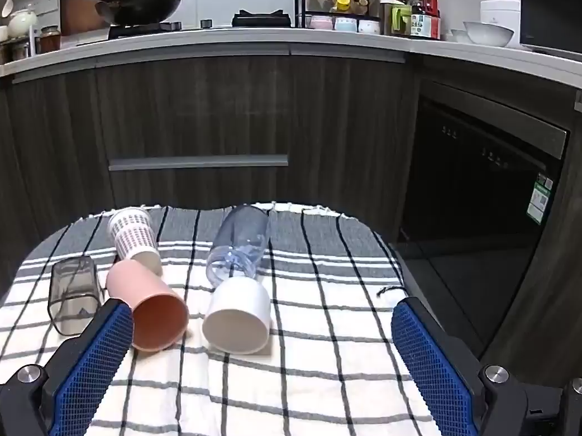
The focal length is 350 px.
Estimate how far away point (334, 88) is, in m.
0.970
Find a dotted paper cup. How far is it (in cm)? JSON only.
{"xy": [131, 232], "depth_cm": 45.6}
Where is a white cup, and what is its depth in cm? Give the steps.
Pixel: (236, 320)
Opposite edges: (209, 306), (270, 323)
Apparent span = sqrt((270 - 209)^2 + (323 - 306)^2) = 63 px
Physical span ≈ 6.2 cm
Distance = focal length * physical span / apparent span = 350 * 6.2 / 63 = 34.4 cm
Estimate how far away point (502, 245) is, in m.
0.589
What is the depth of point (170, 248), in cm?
52.2
